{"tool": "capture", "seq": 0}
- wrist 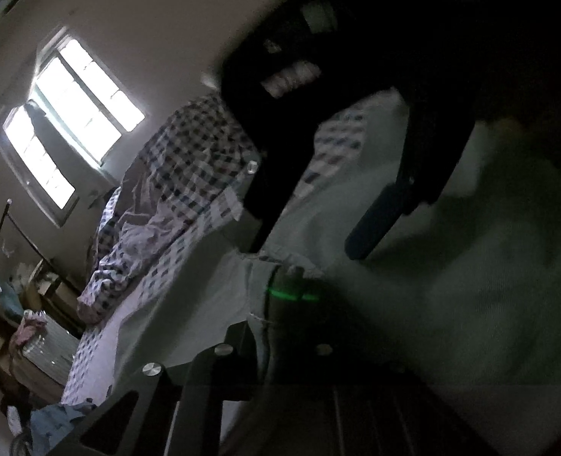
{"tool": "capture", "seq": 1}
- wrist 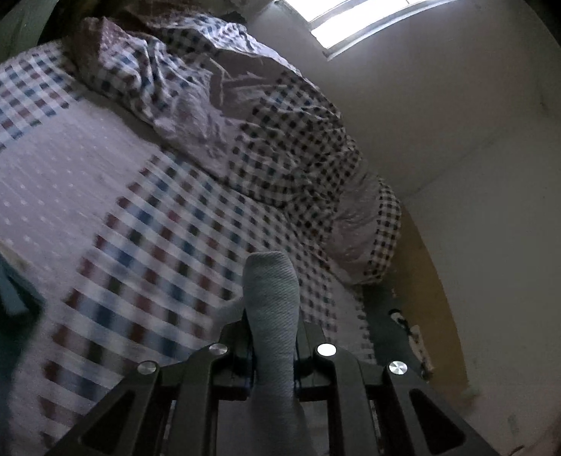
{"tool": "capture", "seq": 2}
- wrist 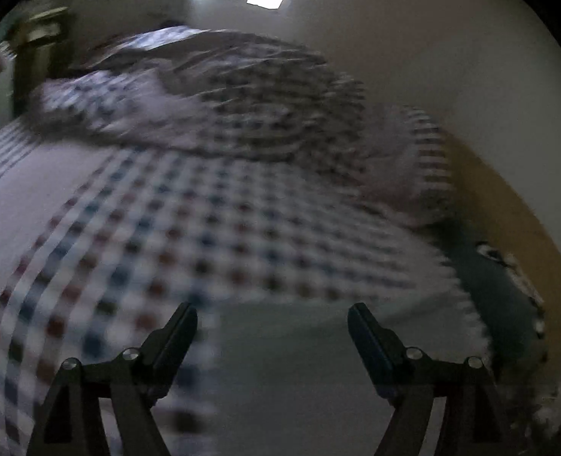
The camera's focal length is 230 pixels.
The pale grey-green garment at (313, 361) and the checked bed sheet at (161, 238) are twenty-five centimetres apart.
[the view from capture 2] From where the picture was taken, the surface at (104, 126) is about thirty-nine centimetres away.
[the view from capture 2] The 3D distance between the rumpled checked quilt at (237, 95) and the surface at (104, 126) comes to thirty-six centimetres.
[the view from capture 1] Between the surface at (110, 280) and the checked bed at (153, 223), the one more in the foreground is the surface at (110, 280).
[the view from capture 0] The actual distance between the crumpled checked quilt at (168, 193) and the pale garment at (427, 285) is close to seventy-eight centimetres.
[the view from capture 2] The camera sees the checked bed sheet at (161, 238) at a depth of twenty-nine centimetres.
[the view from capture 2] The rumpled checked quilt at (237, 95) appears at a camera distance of fifty-seven centimetres.
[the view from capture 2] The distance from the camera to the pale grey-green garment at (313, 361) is twenty-four centimetres.
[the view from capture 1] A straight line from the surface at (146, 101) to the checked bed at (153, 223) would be thirty-one centimetres long.
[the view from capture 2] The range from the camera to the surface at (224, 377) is nineteen centimetres.
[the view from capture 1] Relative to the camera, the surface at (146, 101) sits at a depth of forty-two centimetres.
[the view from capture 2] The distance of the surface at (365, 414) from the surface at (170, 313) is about twenty-six centimetres.
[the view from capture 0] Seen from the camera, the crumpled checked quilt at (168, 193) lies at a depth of seventy-three centimetres.
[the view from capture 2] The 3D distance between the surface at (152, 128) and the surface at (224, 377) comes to fifty-one centimetres.
